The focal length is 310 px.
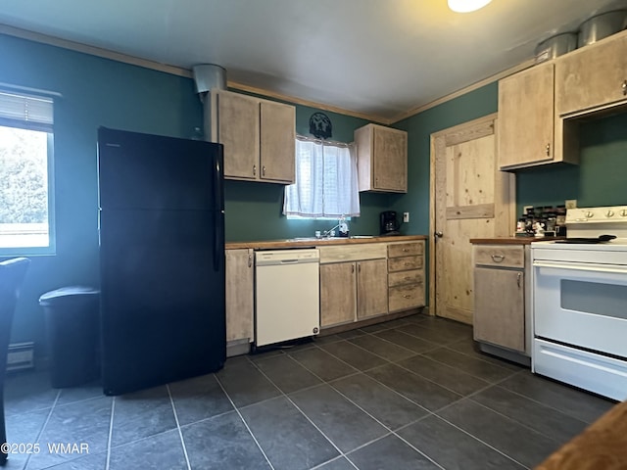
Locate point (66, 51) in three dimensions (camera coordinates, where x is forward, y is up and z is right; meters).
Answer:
(2.45, 1.43, -1.93)

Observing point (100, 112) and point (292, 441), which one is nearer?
point (292, 441)

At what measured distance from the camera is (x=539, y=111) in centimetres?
244

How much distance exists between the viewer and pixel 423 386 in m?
2.04

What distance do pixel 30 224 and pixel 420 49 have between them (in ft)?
11.2

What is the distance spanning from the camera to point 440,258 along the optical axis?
3.62 meters

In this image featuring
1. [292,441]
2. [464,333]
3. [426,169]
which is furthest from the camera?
[426,169]

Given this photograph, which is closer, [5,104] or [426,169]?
[5,104]

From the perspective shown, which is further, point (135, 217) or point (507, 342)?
point (507, 342)

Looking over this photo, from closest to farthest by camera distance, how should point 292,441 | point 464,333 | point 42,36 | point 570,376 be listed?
point 292,441
point 570,376
point 42,36
point 464,333

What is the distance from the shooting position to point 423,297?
148 inches

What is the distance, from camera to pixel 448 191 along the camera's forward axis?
354 cm

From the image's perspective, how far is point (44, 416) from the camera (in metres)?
1.76

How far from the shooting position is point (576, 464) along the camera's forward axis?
339 millimetres

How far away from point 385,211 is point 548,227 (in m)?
1.84

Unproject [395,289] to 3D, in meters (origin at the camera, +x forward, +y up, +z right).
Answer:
(3.48, -0.60, 0.91)

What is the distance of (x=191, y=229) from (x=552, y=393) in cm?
254

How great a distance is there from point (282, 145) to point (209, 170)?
1.05m

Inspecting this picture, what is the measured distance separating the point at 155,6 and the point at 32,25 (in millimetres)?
983

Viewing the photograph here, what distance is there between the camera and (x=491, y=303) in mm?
2502

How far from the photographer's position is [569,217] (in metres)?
2.42

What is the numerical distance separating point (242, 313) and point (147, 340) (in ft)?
2.35

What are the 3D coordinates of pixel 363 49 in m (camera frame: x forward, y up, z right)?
(2.60, 1.54, 0.42)
